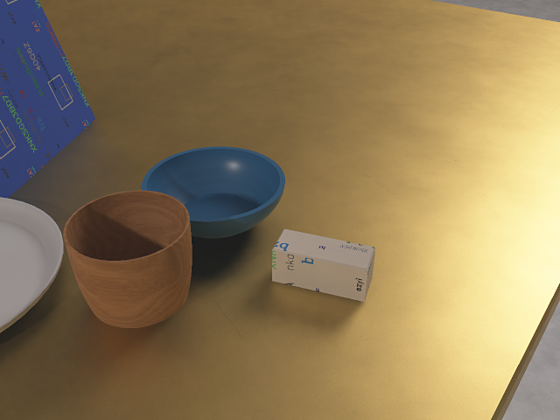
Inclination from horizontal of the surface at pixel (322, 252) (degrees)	0
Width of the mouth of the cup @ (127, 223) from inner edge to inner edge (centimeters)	6
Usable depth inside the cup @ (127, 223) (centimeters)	4
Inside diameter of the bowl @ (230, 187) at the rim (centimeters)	8
